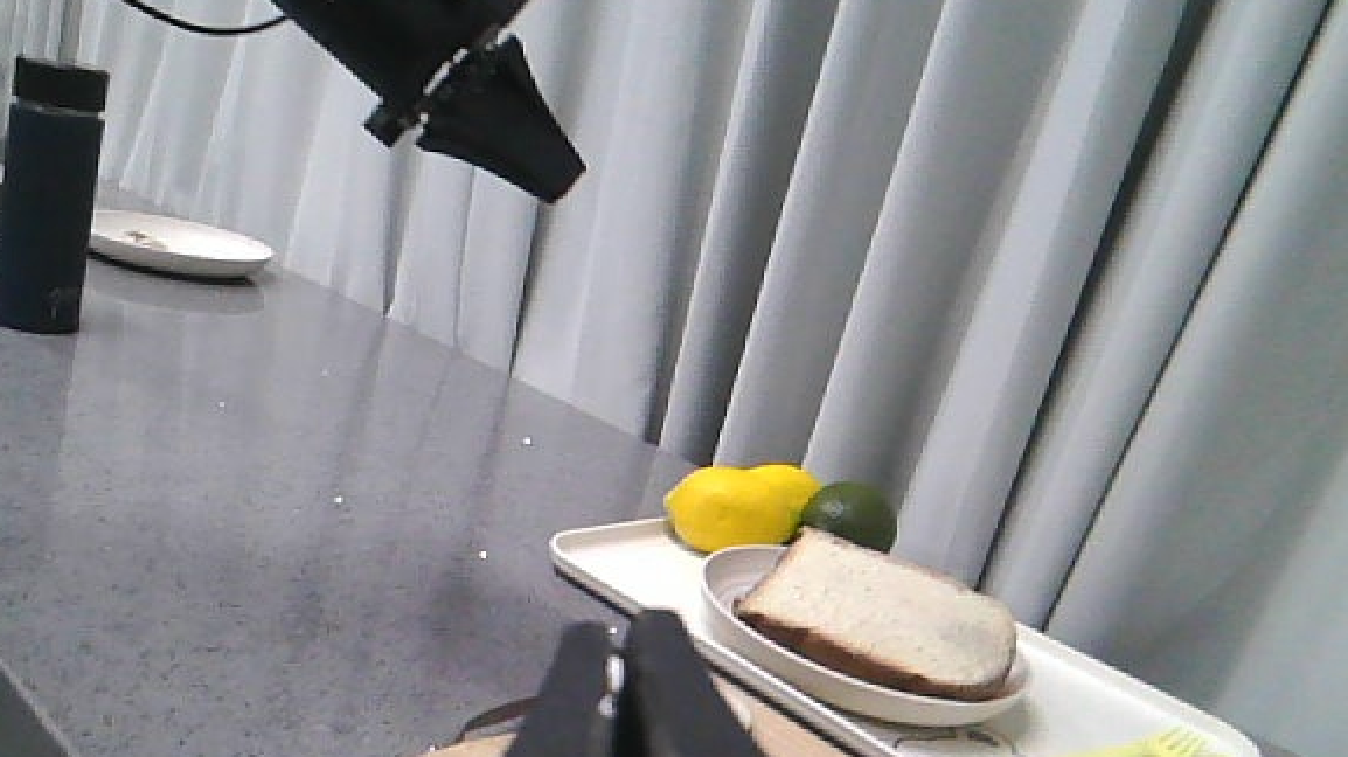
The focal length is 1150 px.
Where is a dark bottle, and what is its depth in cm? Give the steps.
Location: (47, 195)
Edges: (31, 333), (62, 63)
Size in pixels = √((62 - 31)² + (333 - 63)²) = 272 px
True size ≈ 21.5 cm
Distance from the camera = focal length · true size / size in pixels = 1150 · 21.5 / 272 = 90.9 cm
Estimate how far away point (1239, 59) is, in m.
0.743
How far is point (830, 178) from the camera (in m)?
0.973
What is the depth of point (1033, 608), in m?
0.838
